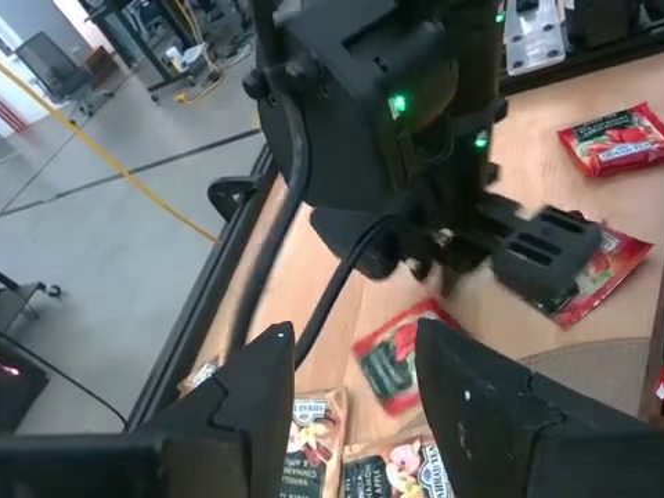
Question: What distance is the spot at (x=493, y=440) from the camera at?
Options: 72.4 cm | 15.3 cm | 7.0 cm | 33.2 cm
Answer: 7.0 cm

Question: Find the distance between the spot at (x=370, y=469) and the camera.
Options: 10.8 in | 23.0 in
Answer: 10.8 in

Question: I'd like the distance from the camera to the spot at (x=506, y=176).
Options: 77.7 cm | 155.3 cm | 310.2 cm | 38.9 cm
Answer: 38.9 cm

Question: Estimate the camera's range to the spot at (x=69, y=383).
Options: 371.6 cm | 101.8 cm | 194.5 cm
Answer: 194.5 cm

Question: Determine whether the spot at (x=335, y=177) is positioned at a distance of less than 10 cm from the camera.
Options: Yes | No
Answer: No

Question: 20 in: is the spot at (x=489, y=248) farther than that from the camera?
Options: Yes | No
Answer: No

